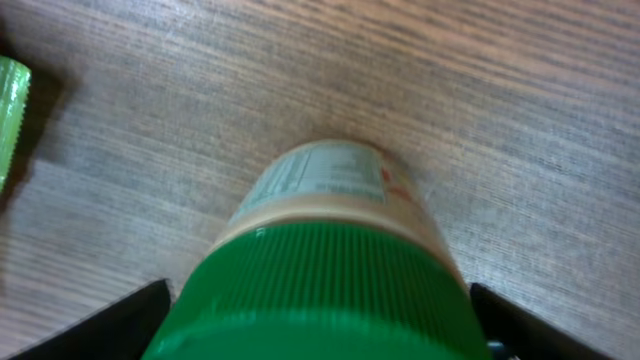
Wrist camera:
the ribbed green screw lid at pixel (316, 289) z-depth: 4.9 centimetres
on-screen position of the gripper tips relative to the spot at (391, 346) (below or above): above
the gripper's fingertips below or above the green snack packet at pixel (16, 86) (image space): below
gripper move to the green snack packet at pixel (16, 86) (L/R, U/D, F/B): left: 10.0 centimetres, up: 5.5 centimetres, forward: 3.7 centimetres
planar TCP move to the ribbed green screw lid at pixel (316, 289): right: 0.0 centimetres, up: 3.5 centimetres
